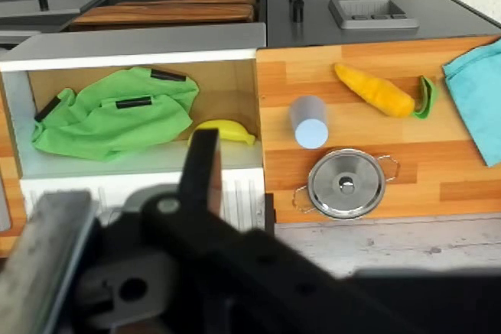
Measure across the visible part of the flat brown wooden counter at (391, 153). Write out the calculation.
True span: about 23.7 cm
Edges: (384, 42), (395, 216)
Span in the image = sqrt((395 - 384)^2 + (216 - 42)^2) = 174 px
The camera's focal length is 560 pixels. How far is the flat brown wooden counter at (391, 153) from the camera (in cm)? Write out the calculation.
Distance from the camera = focal length * true span / span in the image = 560 * 23.7 / 174 = 76.3 cm
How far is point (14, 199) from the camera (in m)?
0.788
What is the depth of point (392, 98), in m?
0.680
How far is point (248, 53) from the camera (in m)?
0.711
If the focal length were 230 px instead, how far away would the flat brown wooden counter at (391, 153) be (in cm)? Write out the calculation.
Distance from the camera = focal length * true span / span in the image = 230 * 23.7 / 174 = 31.3 cm
